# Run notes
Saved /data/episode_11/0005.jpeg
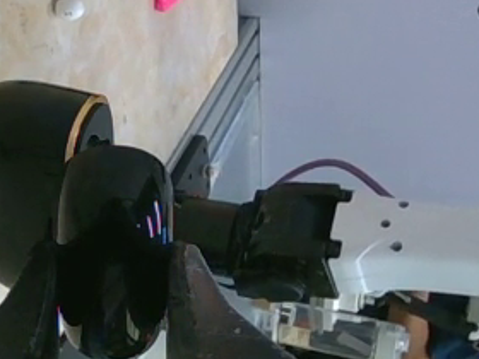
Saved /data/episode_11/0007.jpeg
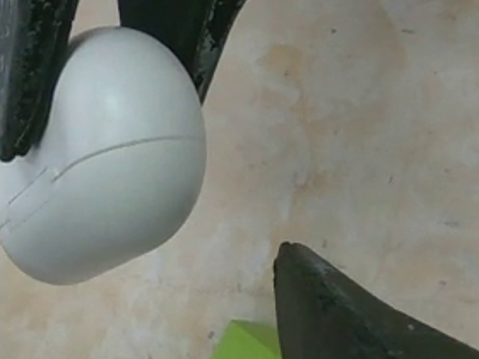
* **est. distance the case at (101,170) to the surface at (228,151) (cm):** 19.6
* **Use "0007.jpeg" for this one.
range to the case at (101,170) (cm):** 11.3
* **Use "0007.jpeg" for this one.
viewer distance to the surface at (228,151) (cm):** 30.9
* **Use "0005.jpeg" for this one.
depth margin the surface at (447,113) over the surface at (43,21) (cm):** 45.8
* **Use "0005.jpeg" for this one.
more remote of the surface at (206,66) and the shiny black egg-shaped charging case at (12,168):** surface at (206,66)
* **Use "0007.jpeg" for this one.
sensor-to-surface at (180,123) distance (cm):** 11.6
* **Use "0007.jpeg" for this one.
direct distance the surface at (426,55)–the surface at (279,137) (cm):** 6.2
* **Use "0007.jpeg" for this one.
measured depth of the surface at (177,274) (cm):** 31.0
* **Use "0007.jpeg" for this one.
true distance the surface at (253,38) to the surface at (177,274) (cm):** 10.4
